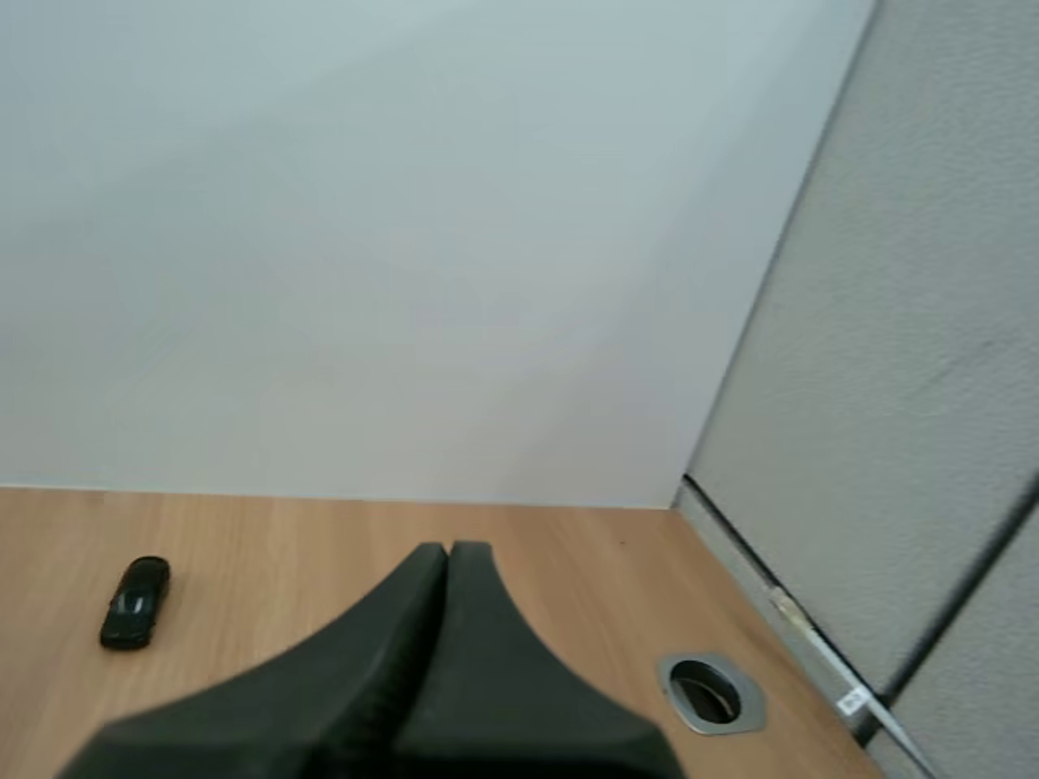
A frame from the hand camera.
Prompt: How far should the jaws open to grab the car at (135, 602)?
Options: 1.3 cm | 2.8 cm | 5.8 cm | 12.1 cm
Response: 2.8 cm

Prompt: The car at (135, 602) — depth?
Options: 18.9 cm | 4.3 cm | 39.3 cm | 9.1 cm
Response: 39.3 cm

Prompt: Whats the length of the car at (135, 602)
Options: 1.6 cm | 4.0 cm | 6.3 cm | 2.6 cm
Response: 6.3 cm

